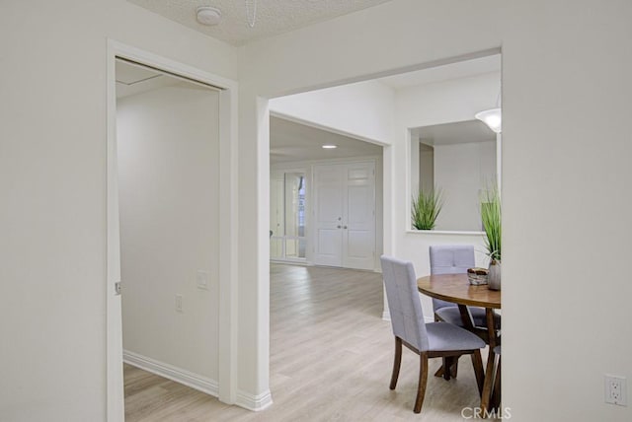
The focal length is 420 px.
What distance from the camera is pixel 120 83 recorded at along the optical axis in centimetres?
331

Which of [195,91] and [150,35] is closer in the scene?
[150,35]

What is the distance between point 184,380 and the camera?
10.5 feet

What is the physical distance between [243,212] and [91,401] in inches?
54.0

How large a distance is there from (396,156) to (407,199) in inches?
21.2

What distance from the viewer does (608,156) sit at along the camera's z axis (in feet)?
5.55

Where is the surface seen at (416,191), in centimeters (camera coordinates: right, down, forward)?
(130, -25, 547)

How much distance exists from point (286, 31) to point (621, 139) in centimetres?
190

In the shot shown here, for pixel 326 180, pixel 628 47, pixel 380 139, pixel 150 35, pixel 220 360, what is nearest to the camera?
pixel 628 47

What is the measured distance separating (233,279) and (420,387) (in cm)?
143

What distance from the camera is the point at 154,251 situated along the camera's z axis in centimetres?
346

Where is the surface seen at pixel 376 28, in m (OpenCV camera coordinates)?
(0.33, -1.01, 2.32)

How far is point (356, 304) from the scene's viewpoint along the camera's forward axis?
5883 mm

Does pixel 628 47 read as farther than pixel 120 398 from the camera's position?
No

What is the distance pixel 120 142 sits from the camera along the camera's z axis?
12.2ft

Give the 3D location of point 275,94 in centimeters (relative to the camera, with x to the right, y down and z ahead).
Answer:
(-27, -76, 275)

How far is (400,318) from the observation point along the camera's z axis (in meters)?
2.93

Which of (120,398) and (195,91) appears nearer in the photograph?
(120,398)

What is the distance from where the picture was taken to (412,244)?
16.2 ft

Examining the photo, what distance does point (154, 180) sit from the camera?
3426mm

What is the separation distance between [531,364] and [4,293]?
2.30 meters

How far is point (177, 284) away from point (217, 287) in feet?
1.59

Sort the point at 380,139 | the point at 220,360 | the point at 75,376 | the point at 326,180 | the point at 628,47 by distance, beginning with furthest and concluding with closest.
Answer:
the point at 326,180, the point at 380,139, the point at 220,360, the point at 75,376, the point at 628,47
